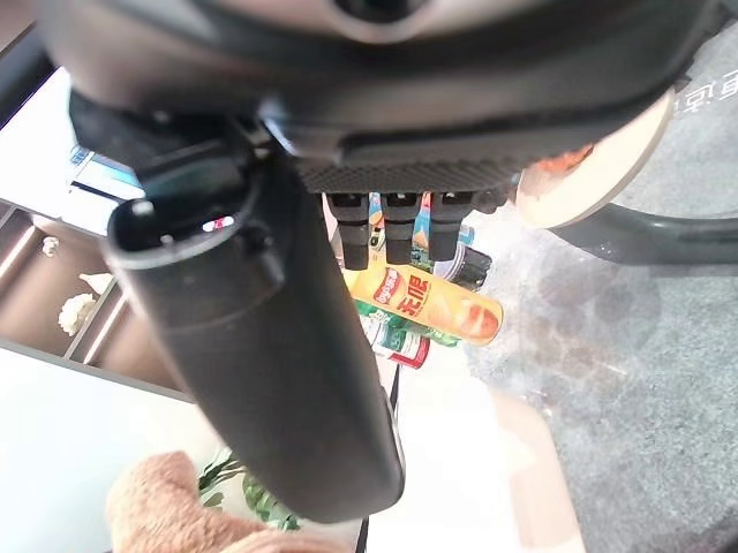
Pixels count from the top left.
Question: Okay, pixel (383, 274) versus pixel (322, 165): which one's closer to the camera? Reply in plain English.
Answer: Pixel (322, 165) sits closer.

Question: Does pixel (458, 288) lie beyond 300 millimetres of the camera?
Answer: Yes

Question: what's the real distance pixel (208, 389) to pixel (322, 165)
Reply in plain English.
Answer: Around 50 millimetres, point to point.

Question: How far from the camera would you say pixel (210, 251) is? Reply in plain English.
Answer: Roughly 58 millimetres.

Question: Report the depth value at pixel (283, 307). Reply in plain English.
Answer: The depth is 65 millimetres.

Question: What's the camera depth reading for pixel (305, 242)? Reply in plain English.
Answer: Close to 66 millimetres.

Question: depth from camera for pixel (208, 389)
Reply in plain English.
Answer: About 70 millimetres.

